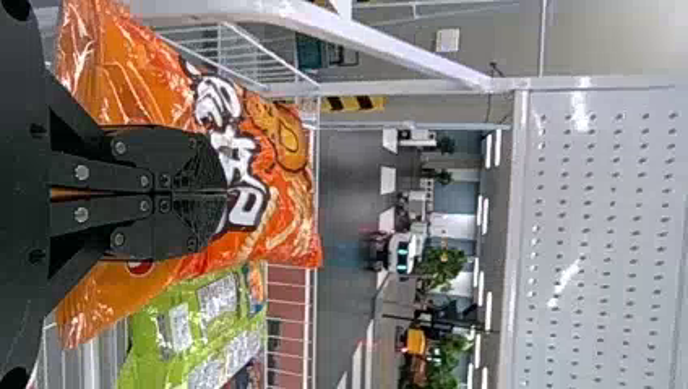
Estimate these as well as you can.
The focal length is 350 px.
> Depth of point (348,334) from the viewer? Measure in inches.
209.4 in
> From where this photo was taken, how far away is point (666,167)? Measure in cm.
38.3 cm
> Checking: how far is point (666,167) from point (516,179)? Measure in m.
0.153 m
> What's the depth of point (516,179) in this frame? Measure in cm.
41.7 cm
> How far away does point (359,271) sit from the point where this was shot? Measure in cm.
588.0 cm
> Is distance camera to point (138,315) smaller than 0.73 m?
yes
